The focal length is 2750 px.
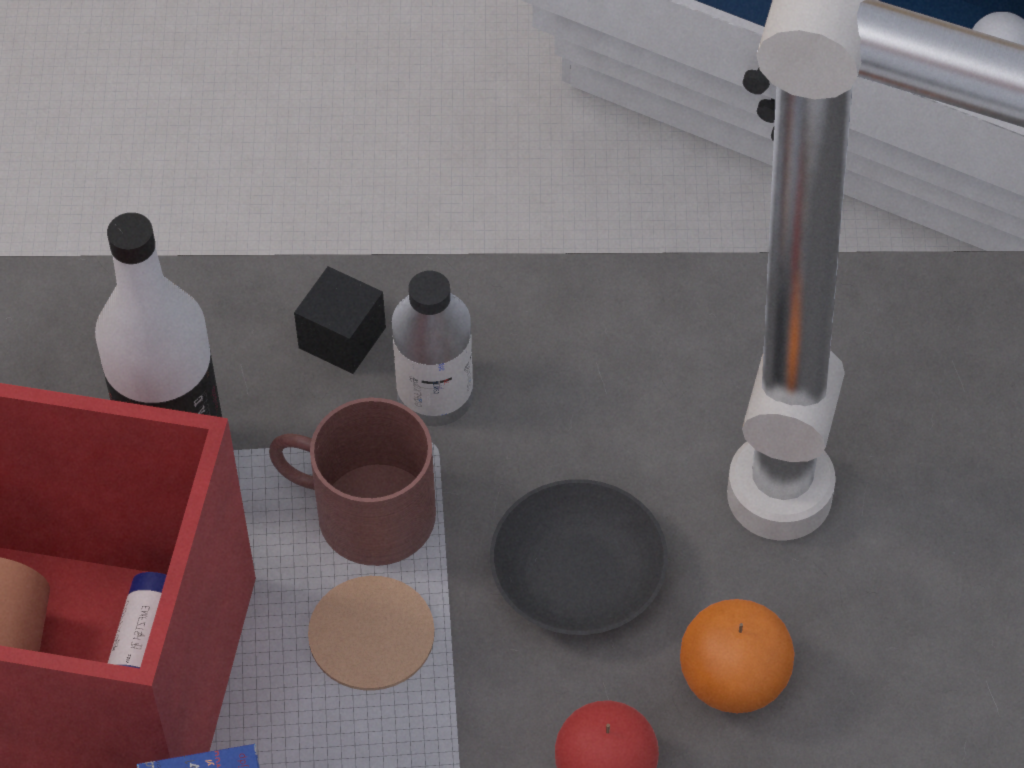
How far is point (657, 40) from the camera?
2.805 metres

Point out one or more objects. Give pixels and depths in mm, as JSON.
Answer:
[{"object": "cube", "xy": [340, 319], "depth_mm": 2071}, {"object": "bottle", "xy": [433, 351], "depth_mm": 1993}]

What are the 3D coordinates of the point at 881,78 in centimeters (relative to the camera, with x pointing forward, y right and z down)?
(158.5, 21.3, -17.6)

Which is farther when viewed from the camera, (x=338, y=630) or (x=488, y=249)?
(x=488, y=249)

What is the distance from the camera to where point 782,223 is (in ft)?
5.676

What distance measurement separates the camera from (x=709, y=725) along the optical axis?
6.368 ft

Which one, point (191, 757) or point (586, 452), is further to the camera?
point (586, 452)

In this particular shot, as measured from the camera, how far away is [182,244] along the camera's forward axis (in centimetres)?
309.4

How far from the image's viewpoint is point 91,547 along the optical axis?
6.530ft

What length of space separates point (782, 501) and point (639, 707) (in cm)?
18.6

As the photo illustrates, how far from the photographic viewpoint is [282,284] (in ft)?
7.049

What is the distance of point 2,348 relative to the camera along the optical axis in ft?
6.948

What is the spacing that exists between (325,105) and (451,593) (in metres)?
1.303

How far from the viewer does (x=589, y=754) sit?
1862mm

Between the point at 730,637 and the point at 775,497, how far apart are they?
0.144 metres

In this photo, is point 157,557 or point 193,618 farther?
point 157,557

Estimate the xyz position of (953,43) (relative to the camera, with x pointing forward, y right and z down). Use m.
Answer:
(1.570, 0.252, -0.195)

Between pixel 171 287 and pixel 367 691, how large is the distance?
0.324 m
